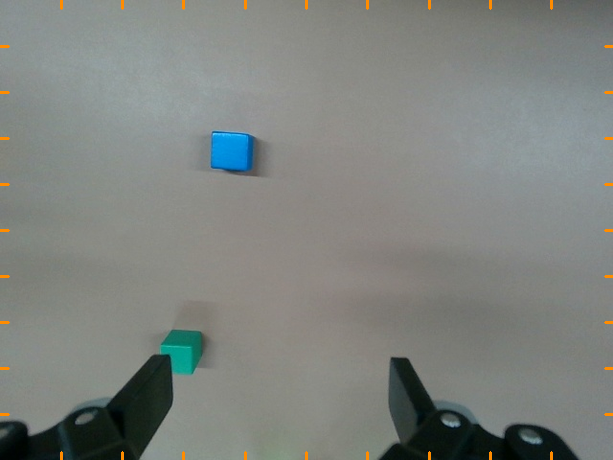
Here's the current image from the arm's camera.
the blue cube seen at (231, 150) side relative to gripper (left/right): Left
